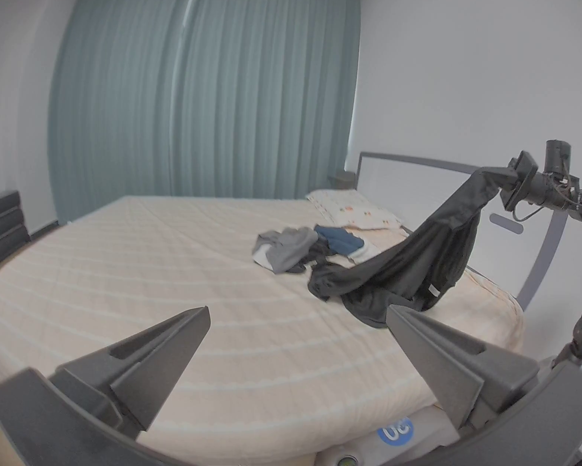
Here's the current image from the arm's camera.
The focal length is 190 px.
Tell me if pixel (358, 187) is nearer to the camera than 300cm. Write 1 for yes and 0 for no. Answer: 1
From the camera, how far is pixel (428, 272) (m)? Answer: 0.388m.
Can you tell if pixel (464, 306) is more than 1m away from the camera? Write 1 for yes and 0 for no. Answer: 0
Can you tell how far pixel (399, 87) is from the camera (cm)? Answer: 99.3cm.
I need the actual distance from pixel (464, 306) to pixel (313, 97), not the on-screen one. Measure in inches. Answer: 73.7in.
